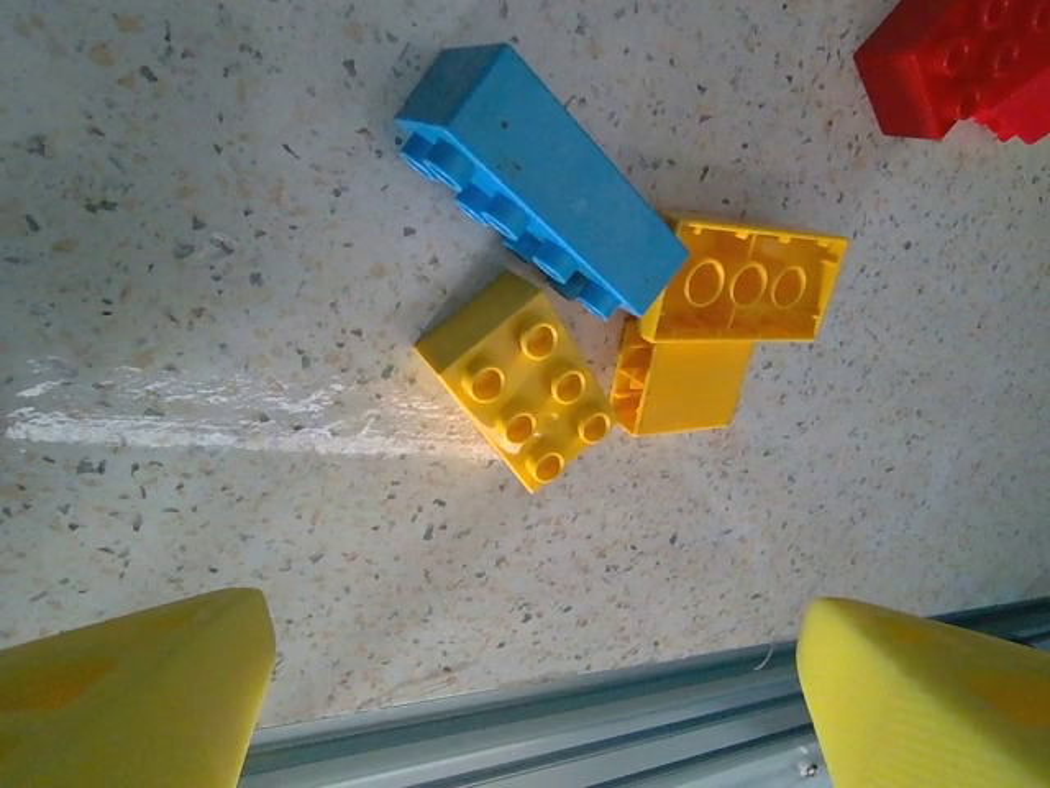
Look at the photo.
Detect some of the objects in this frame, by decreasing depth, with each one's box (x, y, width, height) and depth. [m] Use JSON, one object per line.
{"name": "yellow toy brick", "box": [610, 318, 143, 117], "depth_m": 0.183}
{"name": "yellow toy brick", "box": [640, 213, 208, 130], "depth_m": 0.174}
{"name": "red toy brick", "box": [855, 0, 195, 141], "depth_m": 0.172}
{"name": "yellow toy brick", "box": [415, 273, 199, 219], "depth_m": 0.151}
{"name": "blue toy brick", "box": [397, 44, 290, 274], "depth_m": 0.114}

